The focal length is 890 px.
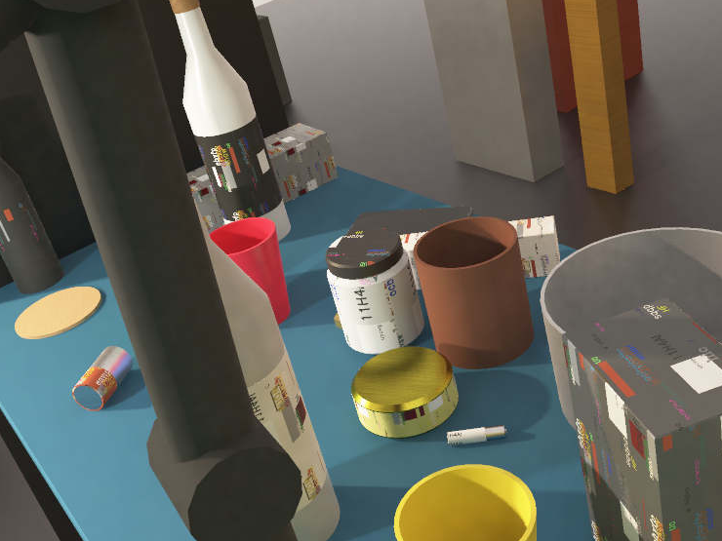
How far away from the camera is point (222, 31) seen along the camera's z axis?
4.036ft

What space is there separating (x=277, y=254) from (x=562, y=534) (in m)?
0.41

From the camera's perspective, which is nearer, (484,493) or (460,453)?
(484,493)

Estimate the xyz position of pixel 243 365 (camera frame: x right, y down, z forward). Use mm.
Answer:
(-73, 59, 552)

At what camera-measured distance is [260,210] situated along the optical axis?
1.05m

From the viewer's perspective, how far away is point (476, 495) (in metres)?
0.54

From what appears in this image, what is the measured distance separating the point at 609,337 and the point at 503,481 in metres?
0.11

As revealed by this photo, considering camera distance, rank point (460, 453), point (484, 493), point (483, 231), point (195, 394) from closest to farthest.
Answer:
point (195, 394), point (484, 493), point (460, 453), point (483, 231)

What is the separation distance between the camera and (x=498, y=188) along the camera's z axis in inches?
100.93

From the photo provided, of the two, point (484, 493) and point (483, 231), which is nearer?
point (484, 493)

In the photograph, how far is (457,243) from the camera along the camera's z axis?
2.633 ft

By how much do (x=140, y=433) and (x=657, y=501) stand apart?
0.50 m

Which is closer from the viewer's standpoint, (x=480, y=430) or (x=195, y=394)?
(x=195, y=394)

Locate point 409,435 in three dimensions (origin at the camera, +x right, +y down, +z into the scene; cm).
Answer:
(3.8, 13.1, 70.6)

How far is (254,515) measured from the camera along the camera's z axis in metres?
0.41

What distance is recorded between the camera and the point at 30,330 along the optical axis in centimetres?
102.0

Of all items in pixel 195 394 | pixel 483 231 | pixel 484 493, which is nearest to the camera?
pixel 195 394

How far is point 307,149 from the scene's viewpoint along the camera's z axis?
1164 mm

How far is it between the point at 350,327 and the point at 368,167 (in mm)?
2150

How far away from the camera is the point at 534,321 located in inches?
31.91

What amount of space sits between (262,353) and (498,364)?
0.27 m

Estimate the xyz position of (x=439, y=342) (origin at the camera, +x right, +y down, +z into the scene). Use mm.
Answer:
(69, 63, 781)

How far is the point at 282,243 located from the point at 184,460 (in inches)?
26.75
